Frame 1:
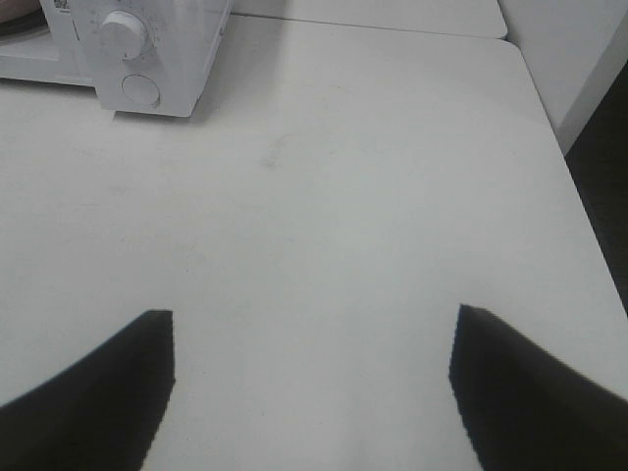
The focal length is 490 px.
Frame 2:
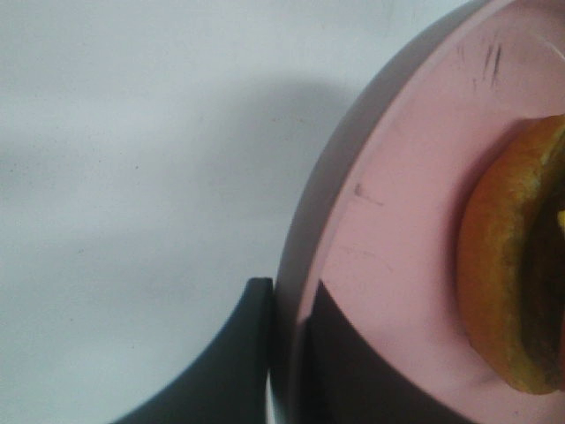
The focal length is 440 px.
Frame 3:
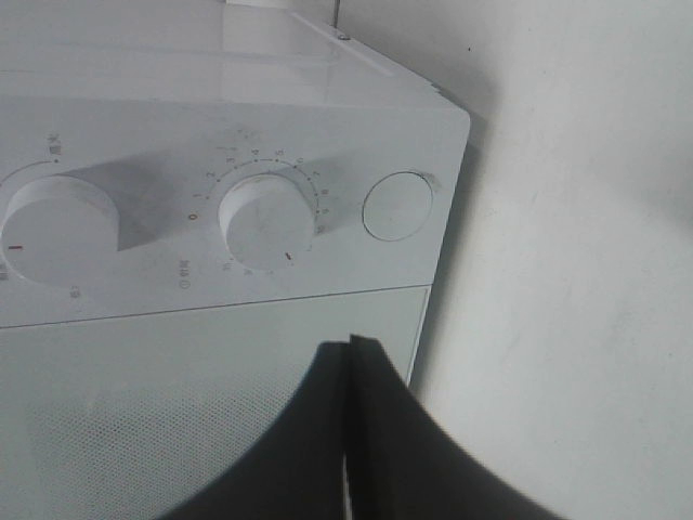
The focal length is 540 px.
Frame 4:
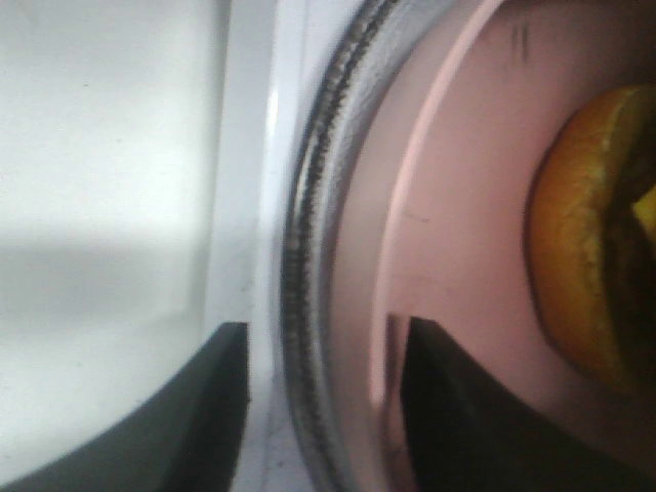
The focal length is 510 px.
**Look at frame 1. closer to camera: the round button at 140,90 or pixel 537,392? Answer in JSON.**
{"result": "pixel 537,392"}

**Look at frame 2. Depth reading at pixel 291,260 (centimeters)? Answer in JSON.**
{"result_cm": 9.8}

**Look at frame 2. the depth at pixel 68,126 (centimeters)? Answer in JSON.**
{"result_cm": 21.0}

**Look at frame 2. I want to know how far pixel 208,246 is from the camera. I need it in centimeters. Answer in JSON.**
{"result_cm": 28.0}

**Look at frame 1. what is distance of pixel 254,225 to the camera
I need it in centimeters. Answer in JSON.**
{"result_cm": 45.0}

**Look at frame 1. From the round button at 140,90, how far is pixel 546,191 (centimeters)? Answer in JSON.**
{"result_cm": 42.3}

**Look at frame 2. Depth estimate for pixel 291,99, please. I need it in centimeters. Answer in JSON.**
{"result_cm": 28.4}

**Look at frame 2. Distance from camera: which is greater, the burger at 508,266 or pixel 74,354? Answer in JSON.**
{"result": "pixel 74,354"}

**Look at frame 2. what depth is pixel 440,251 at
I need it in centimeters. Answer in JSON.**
{"result_cm": 15.4}

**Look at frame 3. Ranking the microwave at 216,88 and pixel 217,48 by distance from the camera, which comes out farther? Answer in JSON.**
{"result": "pixel 217,48"}

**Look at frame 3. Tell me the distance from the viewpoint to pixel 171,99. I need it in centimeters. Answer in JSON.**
{"result_cm": 19.6}

